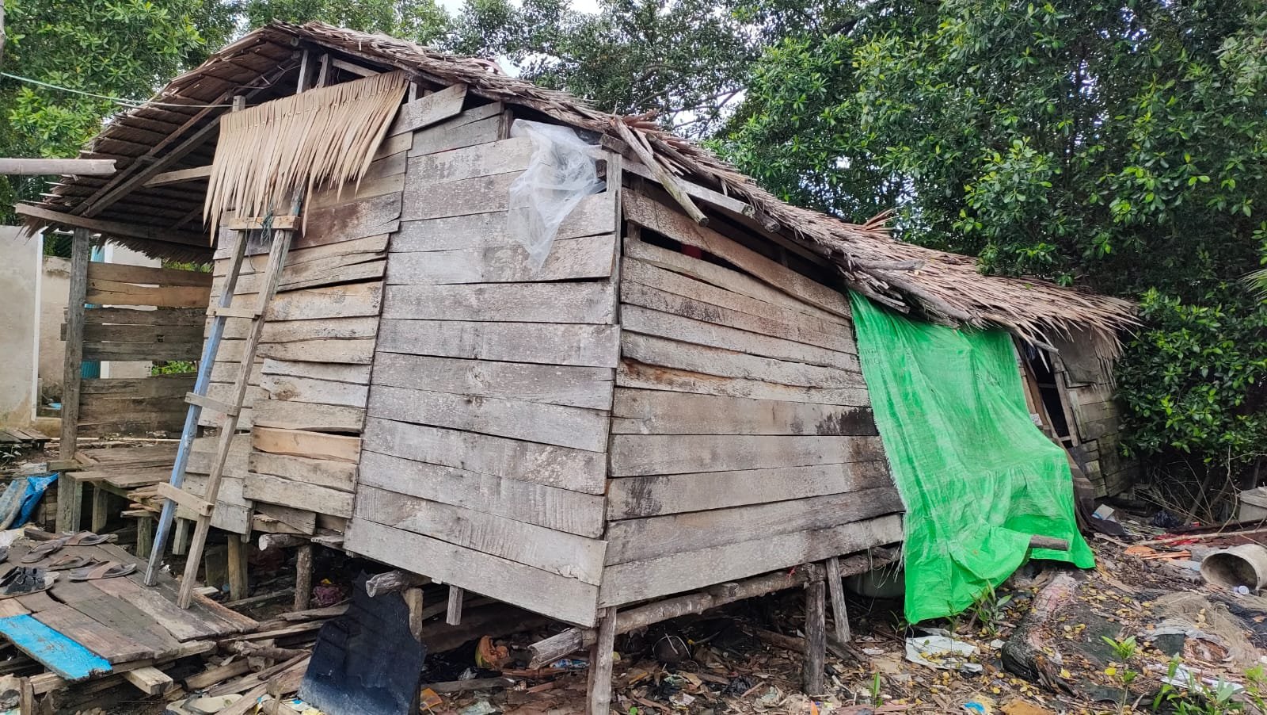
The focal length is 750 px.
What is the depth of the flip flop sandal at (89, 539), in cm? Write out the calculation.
Opposite edges: (67, 537), (110, 538)
Actual size ≈ 38.1 cm
Size in the image = √((110 - 67)² + (538 - 537)²) = 43 px
Depth = focal length · actual size / size in the image = 750 · 38.1 / 43 = 664.5 cm
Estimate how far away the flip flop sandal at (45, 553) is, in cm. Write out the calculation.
Opposite edges: (21, 563), (63, 539)
Actual size ≈ 40.3 cm
Size in the image = √((63 - 21)² + (563 - 539)²) = 48 px
Depth = focal length · actual size / size in the image = 750 · 40.3 / 48 = 629.7 cm
